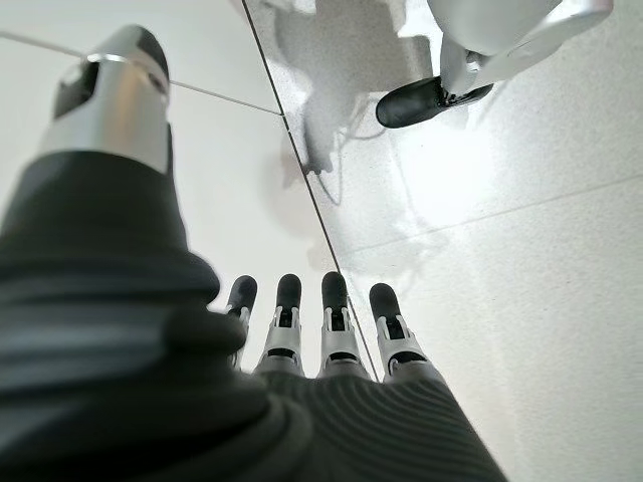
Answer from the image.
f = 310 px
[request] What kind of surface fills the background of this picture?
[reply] It is a pale, smooth surface divided into large panels by thin, straight lines.
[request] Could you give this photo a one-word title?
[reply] Fingertips
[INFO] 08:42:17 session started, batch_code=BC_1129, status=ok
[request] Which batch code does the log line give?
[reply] BC_1129
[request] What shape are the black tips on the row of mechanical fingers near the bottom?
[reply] They are elongated with rounded ends.
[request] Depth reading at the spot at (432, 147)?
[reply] 0.565m, roughly.
